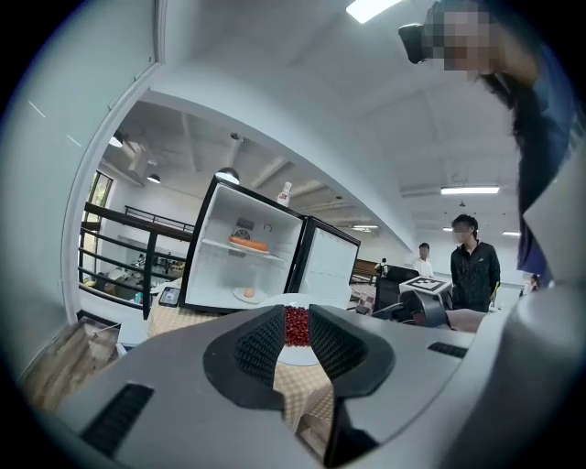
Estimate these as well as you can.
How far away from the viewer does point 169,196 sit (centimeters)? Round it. 375 centimeters
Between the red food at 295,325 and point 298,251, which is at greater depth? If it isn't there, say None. point 298,251
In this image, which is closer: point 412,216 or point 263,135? point 263,135
